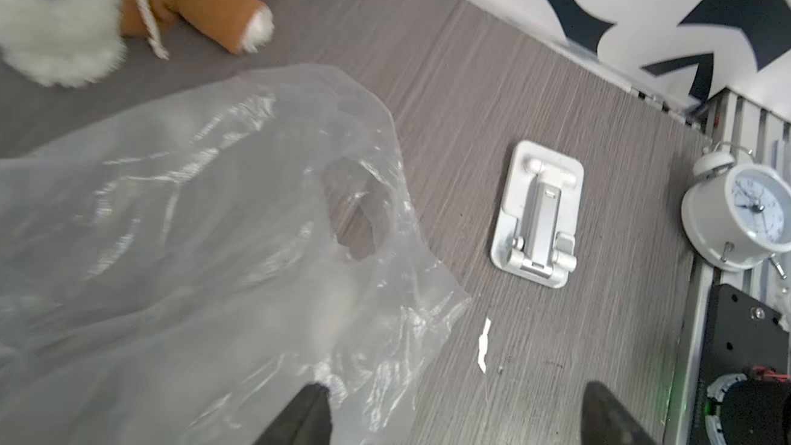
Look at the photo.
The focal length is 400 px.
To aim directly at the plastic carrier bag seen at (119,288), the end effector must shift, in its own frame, down.
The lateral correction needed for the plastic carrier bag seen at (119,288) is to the left.
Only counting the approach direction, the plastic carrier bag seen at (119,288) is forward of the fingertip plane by 14 cm.
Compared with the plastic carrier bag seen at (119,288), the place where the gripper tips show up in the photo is lower.
